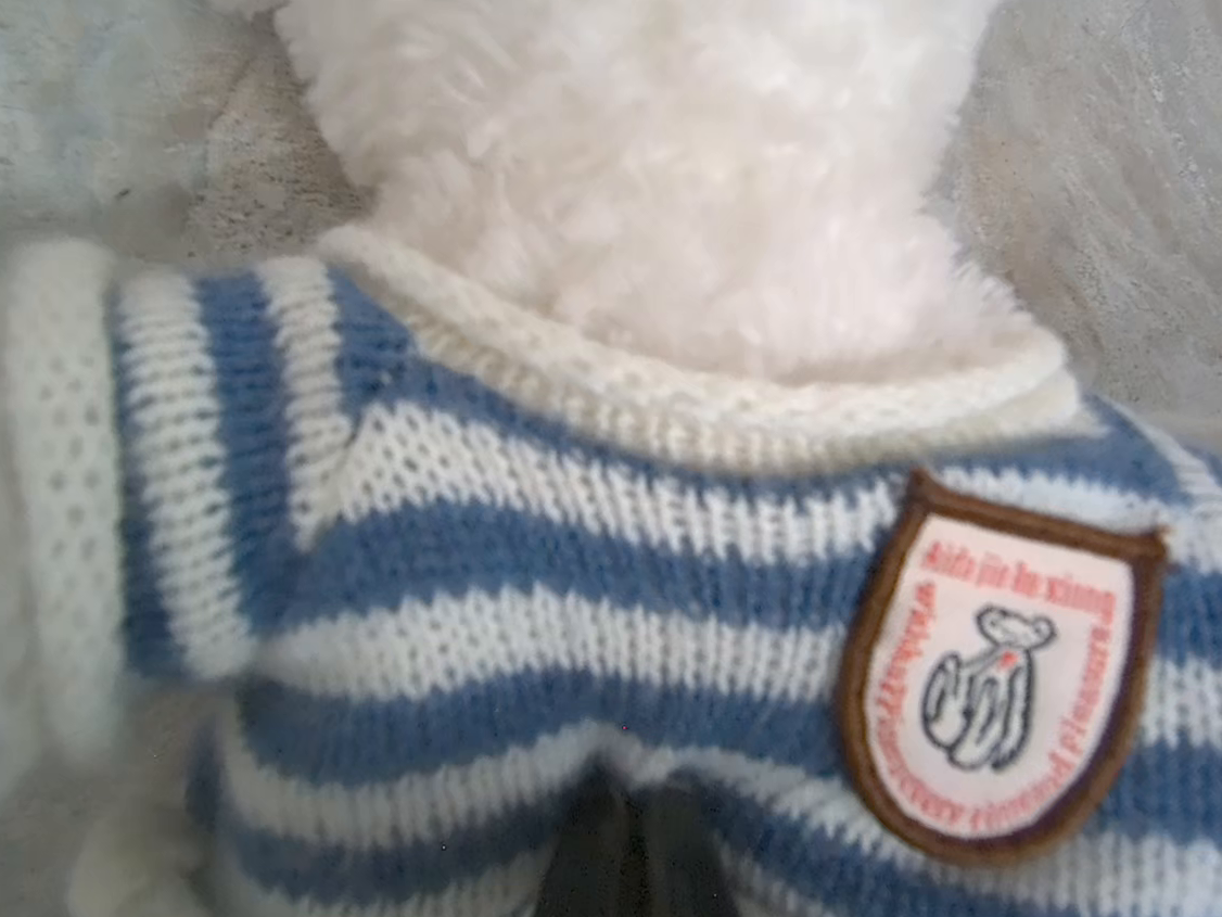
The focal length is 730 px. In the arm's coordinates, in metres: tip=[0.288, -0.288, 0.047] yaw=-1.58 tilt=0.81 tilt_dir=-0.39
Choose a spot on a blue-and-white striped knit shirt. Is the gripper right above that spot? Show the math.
Blue-and-white striped knit shirt: at (526, 588)
Where the gripper would land: (539, 745)
Offset right in the image ~ -0.019 m
Offset up in the image ~ 0.025 m
Image right, in the arm's axes = (cos(yaw), sin(yaw)) = (cos(-1.58), sin(-1.58)) = (-0.009, -1.000)
Image up, in the arm's axes = (-sin(yaw), cos(yaw)) = (1.000, -0.009)
Move = offset right * image right + offset up * image up = -0.019 * (-0.009, -1.000) + 0.025 * (1.000, -0.009) = (0.025, 0.019) m
New position = tip + move = (0.288, -0.288) + (0.025, 0.019) = (0.313, -0.269) m
Distance to move = sqrt(0.025**2 + 0.019**2) = 0.031 m
Lined up (within 0.02 m)? 0.031 >= 0.02, so no
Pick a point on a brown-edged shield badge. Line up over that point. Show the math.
Brown-edged shield badge: at (1000, 671)
Where the gripper would land: (539, 745)
Offset right in the image ~ 0.027 m
Offset up in the image ~ 0.017 m
Image right, in the arm's axes = (cos(yaw), sin(yaw)) = (cos(-1.58), sin(-1.58)) = (-0.009, -1.000)
Image up, in the arm's axes = (-sin(yaw), cos(yaw)) = (1.000, -0.009)
Move = offset right * image right + offset up * image up = 0.027 * (-0.009, -1.000) + 0.017 * (1.000, -0.009) = (0.017, -0.027) m
New position = tip + move = (0.288, -0.288) + (0.017, -0.027) = (0.305, -0.315) m
Distance to move = sqrt(0.017**2 + (-0.027)**2) = 0.032 m
Lined up before moving (within 0.02 m)? 0.032 >= 0.02, so no
